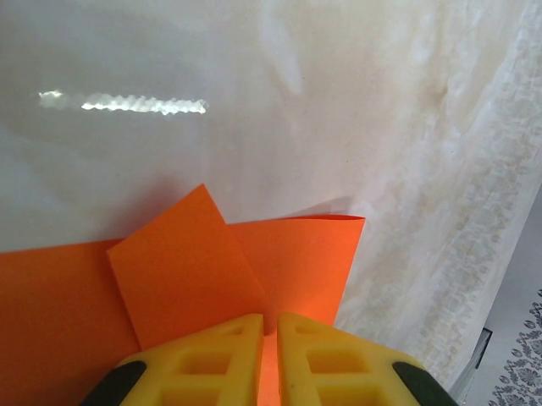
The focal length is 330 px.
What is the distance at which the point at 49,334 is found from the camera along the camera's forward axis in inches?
2.15

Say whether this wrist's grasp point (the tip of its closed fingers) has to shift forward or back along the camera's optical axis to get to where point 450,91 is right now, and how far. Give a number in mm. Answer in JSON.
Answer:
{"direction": "forward", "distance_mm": 39}

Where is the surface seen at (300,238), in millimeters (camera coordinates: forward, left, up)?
(91, -9, -9)

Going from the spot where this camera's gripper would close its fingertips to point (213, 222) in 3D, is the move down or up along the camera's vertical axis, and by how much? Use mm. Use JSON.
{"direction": "up", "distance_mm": 31}

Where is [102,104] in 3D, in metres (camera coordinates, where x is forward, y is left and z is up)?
(0.049, 0.024, 0.015)

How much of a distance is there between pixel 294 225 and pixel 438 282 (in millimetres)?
174

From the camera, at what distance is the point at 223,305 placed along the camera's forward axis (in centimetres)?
7.9

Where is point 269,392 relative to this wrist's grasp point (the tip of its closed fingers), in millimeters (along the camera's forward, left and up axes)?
(7, 0, -23)

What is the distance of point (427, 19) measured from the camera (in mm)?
102

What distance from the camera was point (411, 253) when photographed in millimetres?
162

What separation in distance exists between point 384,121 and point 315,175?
34 mm

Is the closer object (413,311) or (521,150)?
(413,311)

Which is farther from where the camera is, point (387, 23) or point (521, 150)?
point (521, 150)

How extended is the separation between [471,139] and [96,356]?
0.186m

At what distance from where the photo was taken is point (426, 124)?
127mm

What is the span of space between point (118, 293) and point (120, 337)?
1.0 centimetres

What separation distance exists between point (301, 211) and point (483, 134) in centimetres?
14.9

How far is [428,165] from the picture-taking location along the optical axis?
0.141 meters

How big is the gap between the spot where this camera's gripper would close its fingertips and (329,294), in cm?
2.9

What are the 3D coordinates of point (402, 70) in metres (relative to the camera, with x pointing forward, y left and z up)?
(0.102, -0.042, 0.042)

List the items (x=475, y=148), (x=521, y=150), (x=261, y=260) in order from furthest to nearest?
(x=521, y=150) > (x=475, y=148) > (x=261, y=260)

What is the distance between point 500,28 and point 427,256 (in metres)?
0.114

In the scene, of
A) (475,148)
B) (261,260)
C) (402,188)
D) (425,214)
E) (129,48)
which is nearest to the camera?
(129,48)

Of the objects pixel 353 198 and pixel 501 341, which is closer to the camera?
pixel 353 198

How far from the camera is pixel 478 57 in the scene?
5.55 inches

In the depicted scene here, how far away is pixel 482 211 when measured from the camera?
9.43 inches

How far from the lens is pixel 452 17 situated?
0.371 ft
